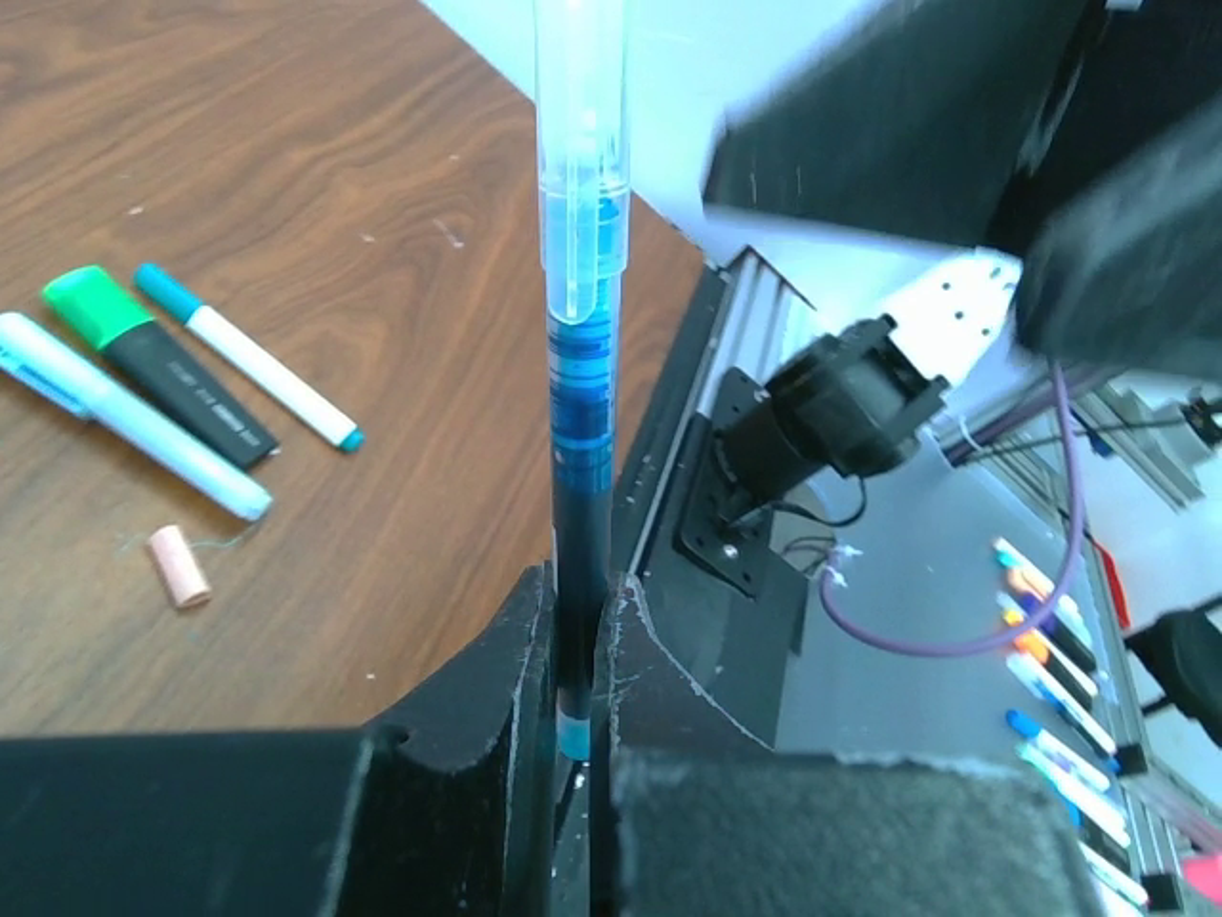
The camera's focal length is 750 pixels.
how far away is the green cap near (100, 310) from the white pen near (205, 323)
0.042 metres

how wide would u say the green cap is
0.032 metres

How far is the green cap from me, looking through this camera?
0.303 metres

